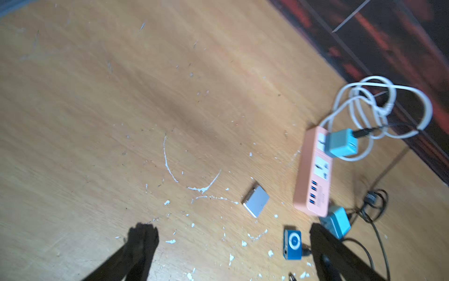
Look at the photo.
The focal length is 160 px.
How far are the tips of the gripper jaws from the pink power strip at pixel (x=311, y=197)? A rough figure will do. Looks like 224 millimetres.
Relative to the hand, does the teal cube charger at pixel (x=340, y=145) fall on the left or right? right
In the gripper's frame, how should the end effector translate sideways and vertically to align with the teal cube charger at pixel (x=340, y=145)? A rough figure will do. Move 197 millimetres to the right and 43 millimetres down.
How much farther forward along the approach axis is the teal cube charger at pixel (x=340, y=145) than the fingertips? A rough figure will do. Approximately 185 millimetres.
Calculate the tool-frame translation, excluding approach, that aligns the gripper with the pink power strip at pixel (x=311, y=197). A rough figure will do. The in-plane displacement from the gripper axis to the pink power strip at pixel (x=311, y=197) amounts to 138 millimetres to the right and 111 millimetres down.
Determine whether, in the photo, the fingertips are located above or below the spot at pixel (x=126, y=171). In the photo, the fingertips are below the spot at pixel (x=126, y=171).
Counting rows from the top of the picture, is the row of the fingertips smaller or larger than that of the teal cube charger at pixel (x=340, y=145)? The row number is larger for the fingertips.
